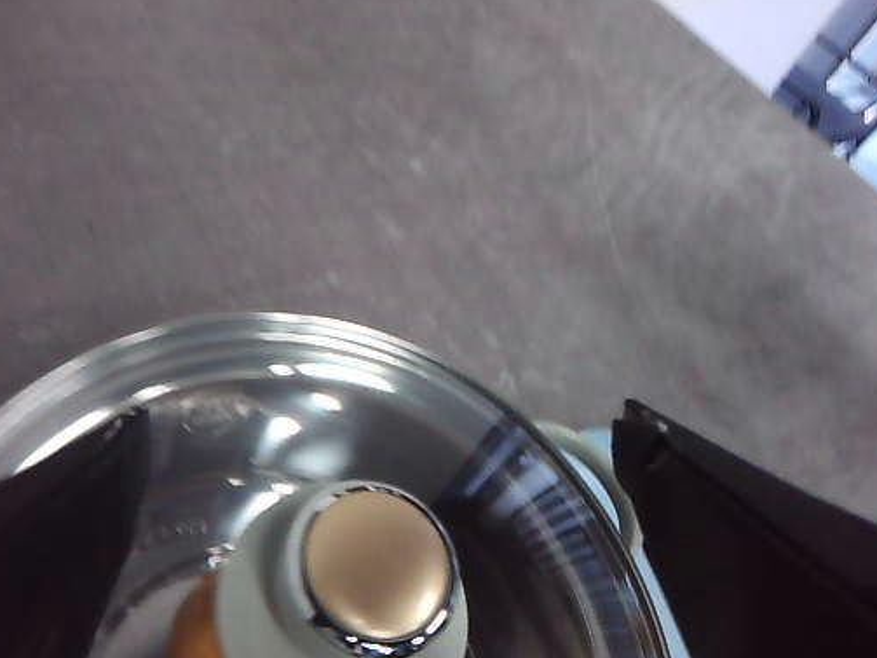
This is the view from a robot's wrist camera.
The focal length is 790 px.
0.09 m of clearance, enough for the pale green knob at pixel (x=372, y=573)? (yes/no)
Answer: yes
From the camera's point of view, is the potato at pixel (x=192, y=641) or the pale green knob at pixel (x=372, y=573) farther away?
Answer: The potato is farther.
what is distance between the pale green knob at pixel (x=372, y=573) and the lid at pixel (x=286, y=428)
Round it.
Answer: My estimate is 5 in.
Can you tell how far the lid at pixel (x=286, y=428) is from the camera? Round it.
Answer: About 13 in.
